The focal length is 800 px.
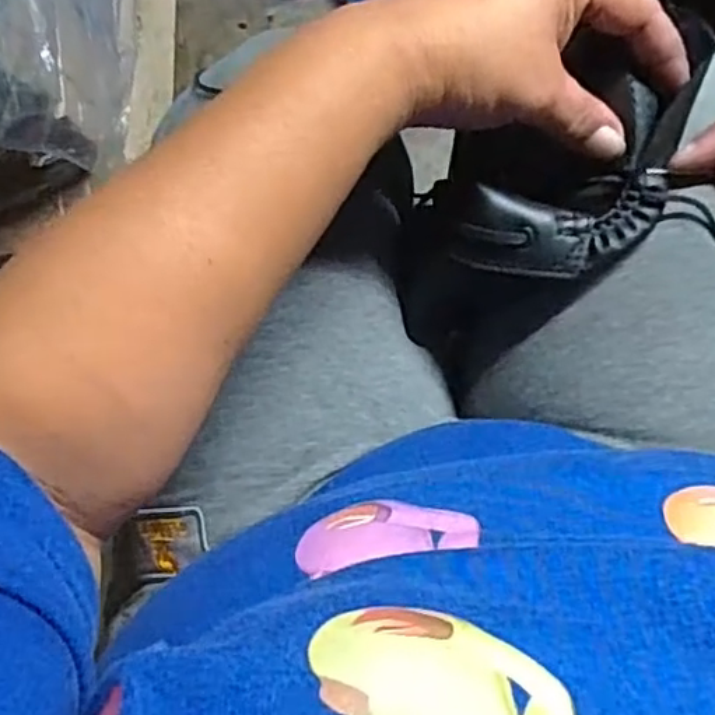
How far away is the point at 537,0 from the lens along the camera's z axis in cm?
28.7

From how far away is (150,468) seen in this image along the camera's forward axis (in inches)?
9.43

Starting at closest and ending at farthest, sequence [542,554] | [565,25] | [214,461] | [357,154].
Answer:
[542,554]
[357,154]
[565,25]
[214,461]

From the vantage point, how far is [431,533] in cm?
23.4

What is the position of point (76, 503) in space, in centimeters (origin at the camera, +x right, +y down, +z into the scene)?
(-8.1, 4.2, 22.3)

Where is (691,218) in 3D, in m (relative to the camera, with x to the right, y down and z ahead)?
(0.134, -0.057, 0.339)

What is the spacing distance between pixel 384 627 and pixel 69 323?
0.363ft

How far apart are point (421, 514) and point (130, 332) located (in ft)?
0.330

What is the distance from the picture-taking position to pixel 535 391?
371 mm

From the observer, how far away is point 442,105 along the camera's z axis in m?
0.286

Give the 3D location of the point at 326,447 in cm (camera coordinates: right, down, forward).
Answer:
(-1.4, 3.8, 34.8)

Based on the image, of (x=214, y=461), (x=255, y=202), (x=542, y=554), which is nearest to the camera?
(x=542, y=554)

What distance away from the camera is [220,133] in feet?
0.776

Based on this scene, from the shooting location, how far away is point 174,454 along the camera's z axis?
248 millimetres

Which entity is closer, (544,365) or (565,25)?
(565,25)

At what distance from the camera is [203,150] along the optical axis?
0.234 metres

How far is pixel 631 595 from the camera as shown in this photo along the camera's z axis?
19.3cm

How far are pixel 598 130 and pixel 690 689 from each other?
22.8cm

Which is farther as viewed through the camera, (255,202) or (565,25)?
(565,25)

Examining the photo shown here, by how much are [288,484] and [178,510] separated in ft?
0.168

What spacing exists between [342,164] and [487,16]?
0.075 m

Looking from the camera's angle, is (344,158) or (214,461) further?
(214,461)

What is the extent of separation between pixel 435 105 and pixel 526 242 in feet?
0.264
